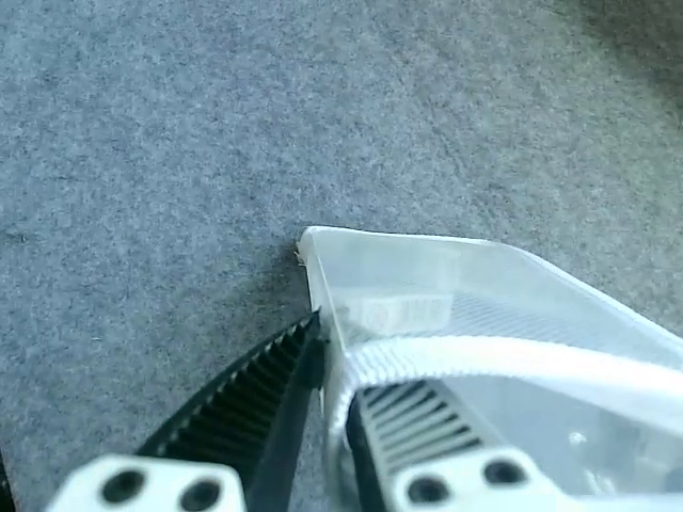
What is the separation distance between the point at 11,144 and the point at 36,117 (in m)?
0.024

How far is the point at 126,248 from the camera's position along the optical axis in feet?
0.963

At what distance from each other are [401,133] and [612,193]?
0.154 m

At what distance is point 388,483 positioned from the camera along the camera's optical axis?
76 millimetres

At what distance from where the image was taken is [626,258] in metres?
0.326

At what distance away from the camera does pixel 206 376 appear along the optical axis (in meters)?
0.274

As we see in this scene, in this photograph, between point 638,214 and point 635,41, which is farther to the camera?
point 635,41

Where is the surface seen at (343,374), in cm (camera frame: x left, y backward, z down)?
(0.0, -10.4, 2.6)

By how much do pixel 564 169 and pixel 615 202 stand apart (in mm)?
42

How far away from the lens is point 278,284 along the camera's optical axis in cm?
29.6

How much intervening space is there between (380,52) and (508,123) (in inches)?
4.26

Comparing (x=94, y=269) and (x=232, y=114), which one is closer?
(x=94, y=269)

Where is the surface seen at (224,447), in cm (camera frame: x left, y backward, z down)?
(2.1, -8.7, 3.4)

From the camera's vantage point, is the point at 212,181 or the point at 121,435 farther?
the point at 212,181

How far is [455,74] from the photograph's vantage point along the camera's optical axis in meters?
0.363

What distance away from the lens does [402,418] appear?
0.306ft

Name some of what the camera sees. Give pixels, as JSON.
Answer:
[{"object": "clear pouch", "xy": [501, 288]}]

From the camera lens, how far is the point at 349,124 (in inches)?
13.37
